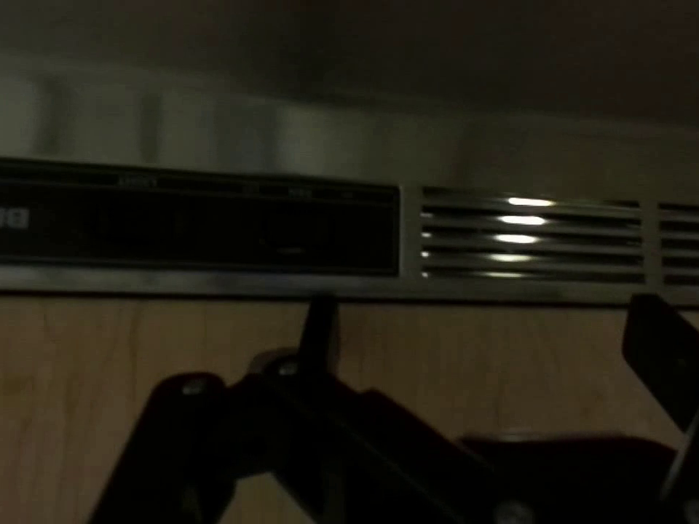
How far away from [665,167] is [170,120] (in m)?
0.17

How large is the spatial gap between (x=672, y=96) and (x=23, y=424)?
223 millimetres

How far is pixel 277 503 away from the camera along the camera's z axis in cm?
16.0

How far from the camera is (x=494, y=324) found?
0.17 m

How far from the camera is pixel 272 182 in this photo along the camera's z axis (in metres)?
0.17

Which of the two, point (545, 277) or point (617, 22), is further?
point (545, 277)

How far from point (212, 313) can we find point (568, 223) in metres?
0.12

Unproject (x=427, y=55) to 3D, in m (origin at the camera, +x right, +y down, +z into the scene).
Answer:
(0.023, -0.061, 0.158)

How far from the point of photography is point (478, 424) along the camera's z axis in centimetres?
16.9

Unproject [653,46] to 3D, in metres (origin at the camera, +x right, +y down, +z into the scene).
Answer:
(0.091, -0.065, 0.155)

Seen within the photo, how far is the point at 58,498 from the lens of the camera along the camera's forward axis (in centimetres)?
15.2

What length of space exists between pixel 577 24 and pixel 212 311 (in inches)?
5.28

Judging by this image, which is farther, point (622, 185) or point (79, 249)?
point (622, 185)

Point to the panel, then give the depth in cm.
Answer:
(206, 225), 16.2 cm

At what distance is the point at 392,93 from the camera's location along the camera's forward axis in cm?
17.0

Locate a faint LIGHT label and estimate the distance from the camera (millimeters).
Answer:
(137, 180), 160 millimeters

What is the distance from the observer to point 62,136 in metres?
0.16

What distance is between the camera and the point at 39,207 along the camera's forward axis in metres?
0.16
